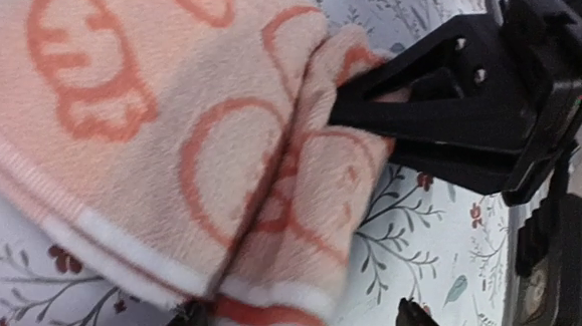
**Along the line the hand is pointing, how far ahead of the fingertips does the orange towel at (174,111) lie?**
3.0 cm

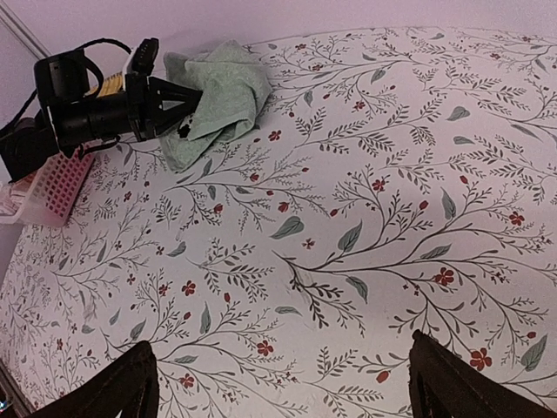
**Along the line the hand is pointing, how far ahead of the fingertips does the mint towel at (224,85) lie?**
34.0 cm

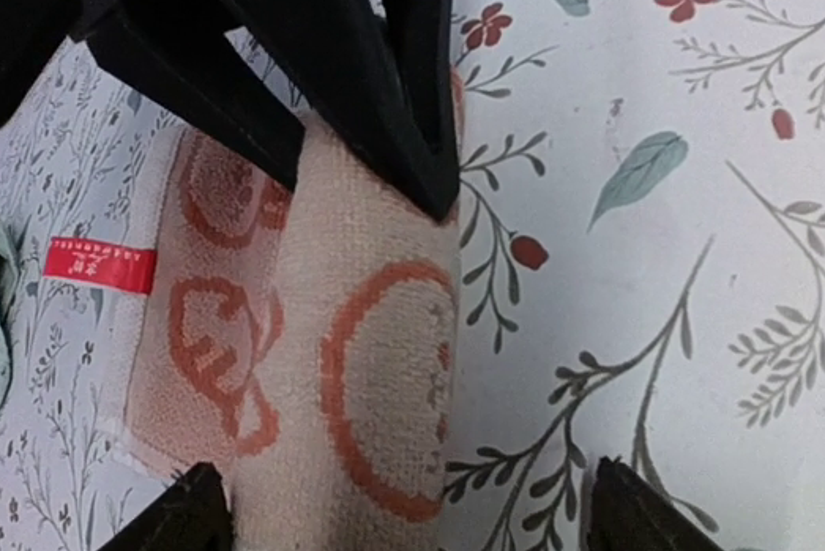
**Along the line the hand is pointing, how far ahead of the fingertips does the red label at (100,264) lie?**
8.7 cm

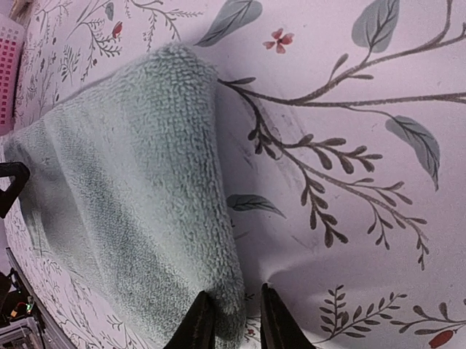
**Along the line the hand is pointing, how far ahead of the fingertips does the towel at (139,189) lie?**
3.0 cm

